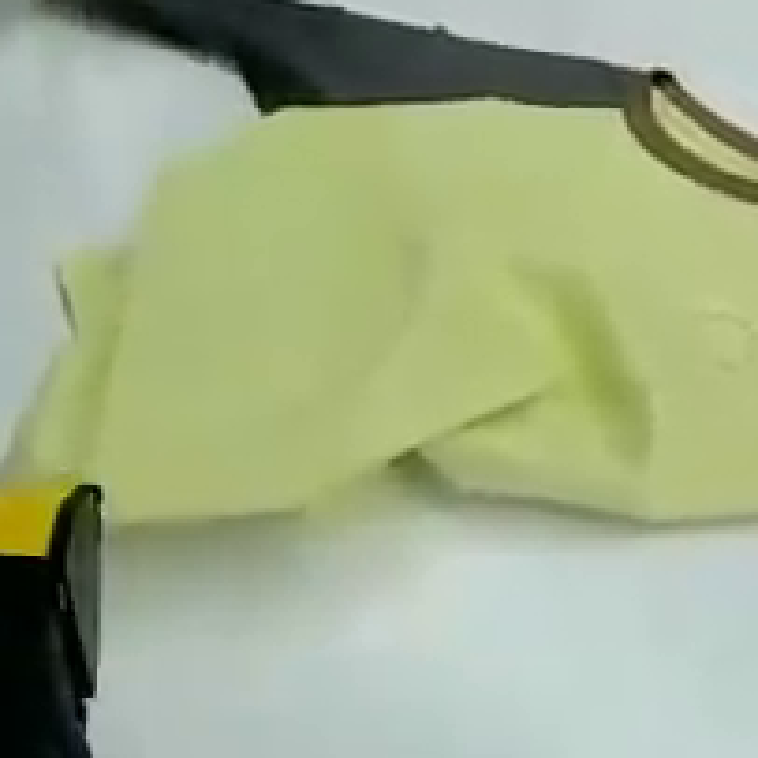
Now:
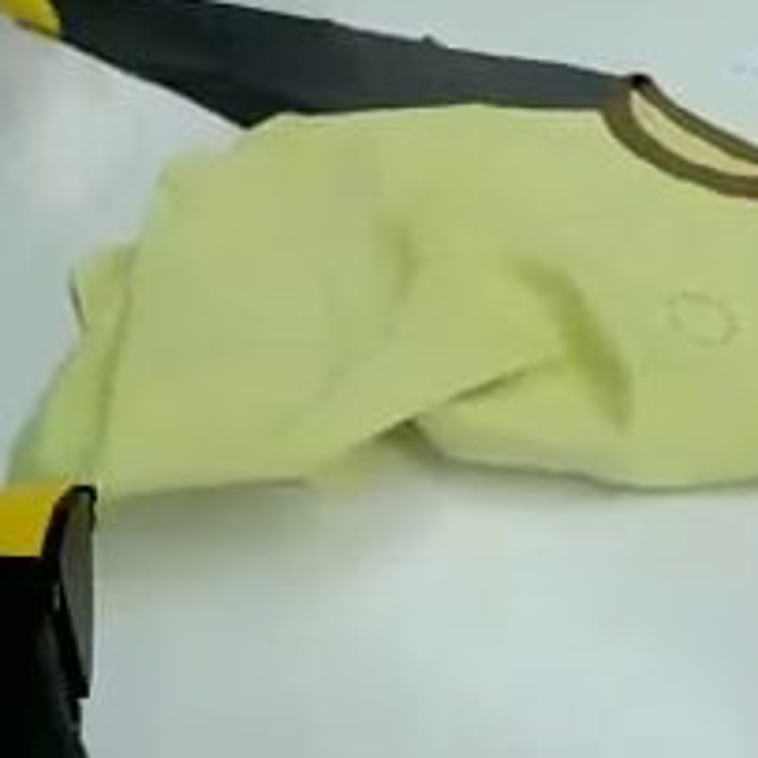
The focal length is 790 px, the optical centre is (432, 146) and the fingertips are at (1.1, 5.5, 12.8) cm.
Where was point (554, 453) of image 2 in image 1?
[567, 485]
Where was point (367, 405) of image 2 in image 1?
[373, 426]
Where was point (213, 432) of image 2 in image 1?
[208, 458]
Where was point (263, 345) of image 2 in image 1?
[262, 360]
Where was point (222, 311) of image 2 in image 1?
[219, 321]
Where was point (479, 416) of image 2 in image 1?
[490, 444]
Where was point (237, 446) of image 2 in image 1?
[234, 466]
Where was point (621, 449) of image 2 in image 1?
[637, 482]
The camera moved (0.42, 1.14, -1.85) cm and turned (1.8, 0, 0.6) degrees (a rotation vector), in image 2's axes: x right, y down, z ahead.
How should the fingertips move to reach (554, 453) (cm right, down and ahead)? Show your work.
Same point in image 1: (567, 485)
Lens distortion: too large to triangulate
Depth by eye ≈ 24.9 cm
Right of the camera ≈ 4.1 cm
Down from the camera ≈ 10.3 cm
From the fingertips = (right, down, depth) - fingertips = (4.1, 10.3, 24.9) - (1.1, 5.5, 12.8) = (3.0, 4.8, 12.1) cm
Would the fingertips close on that exact spot? no
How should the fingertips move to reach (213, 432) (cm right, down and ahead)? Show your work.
Same point in image 1: (208, 458)
Lens distortion: too large to triangulate
Depth by eye ≈ 22.6 cm
Right of the camera ≈ -6.7 cm
Down from the camera ≈ 8.8 cm
From the fingertips = (right, down, depth) - fingertips = (-6.7, 8.8, 22.6) - (1.1, 5.5, 12.8) = (-7.8, 3.3, 9.8) cm
Would the fingertips close on that exact spot? no
